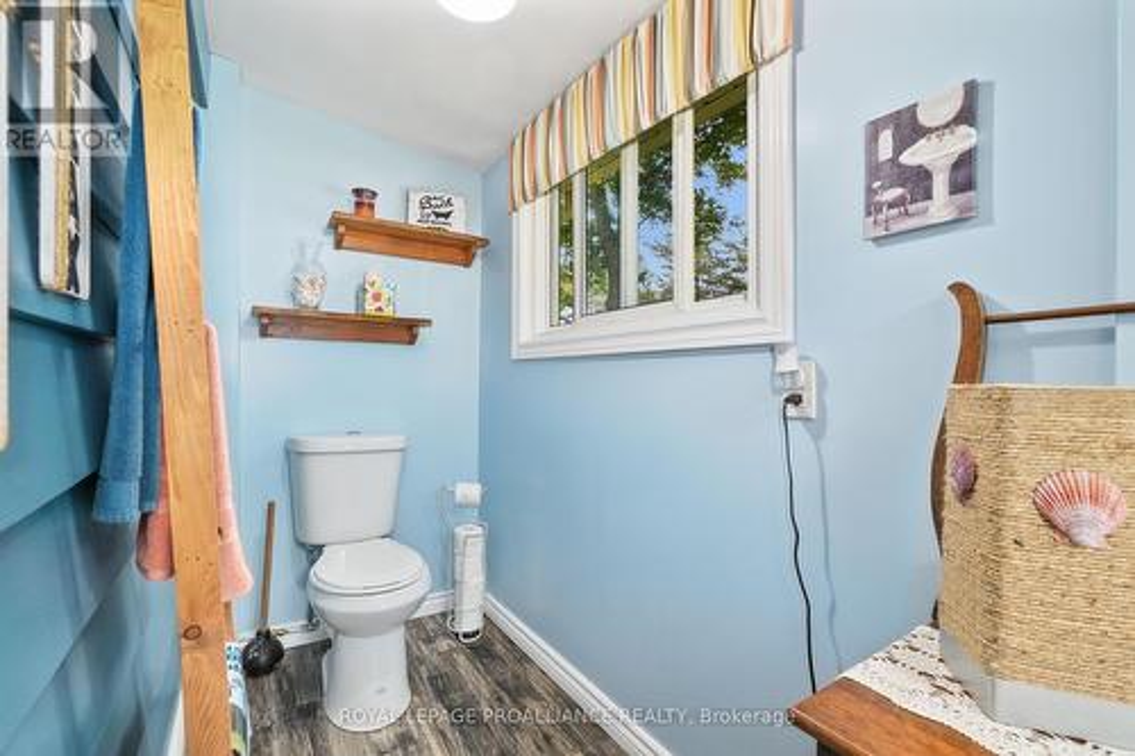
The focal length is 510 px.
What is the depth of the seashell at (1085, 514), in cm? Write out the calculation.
Opposite edges: (1033, 505), (1126, 505)
Real span ~ 9.8 cm
Span in pixels = 1126 - 1033 = 93 px
Depth = focal length * real span / span in pixels = 510 * 9.8 / 93 = 53.7 cm
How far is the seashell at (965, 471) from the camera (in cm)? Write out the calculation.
Opposite edges: (967, 447), (959, 502)
Real span ~ 7.2 cm
Span in pixels = sqrt((967 - 959)**2 + (502 - 447)**2) = 56 px
Depth = focal length * real span / span in pixels = 510 * 7.2 / 56 = 65.6 cm
